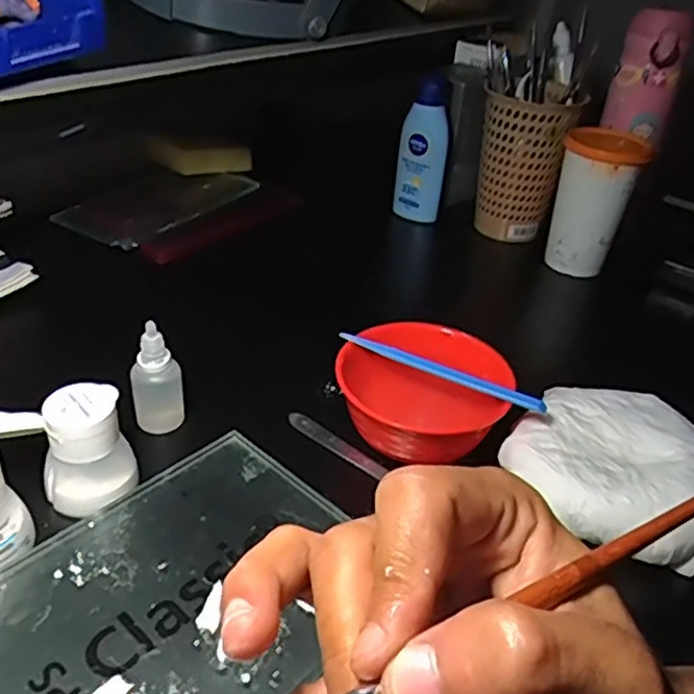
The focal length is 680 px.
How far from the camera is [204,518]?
380 mm

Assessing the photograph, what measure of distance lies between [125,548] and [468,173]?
0.546m

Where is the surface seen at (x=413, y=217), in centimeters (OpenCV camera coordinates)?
(7.2, -14.1, 74.3)

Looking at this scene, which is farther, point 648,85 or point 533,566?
point 648,85

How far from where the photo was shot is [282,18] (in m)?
0.593

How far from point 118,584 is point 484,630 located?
249 millimetres

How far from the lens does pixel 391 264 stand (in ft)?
2.586

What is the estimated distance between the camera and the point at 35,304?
568 mm

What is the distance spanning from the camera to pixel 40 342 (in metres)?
0.578

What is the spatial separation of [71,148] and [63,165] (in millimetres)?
20

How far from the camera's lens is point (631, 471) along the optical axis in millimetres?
390

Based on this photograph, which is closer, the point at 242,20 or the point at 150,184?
the point at 242,20

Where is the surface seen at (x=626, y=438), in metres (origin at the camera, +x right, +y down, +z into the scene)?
(0.170, 0.055, 0.414)

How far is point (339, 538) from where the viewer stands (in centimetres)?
18.4

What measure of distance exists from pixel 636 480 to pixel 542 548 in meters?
0.224

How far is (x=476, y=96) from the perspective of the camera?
707 millimetres

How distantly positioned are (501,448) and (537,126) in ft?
1.165

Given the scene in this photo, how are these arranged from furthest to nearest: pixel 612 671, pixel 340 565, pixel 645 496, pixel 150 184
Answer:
1. pixel 150 184
2. pixel 645 496
3. pixel 340 565
4. pixel 612 671

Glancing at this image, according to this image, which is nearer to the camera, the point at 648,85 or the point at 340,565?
the point at 340,565

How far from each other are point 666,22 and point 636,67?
0.049 metres

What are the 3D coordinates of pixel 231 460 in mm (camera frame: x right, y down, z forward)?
(-71, 69, 418)

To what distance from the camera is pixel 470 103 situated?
71.5 cm

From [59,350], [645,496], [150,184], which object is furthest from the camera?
[150,184]
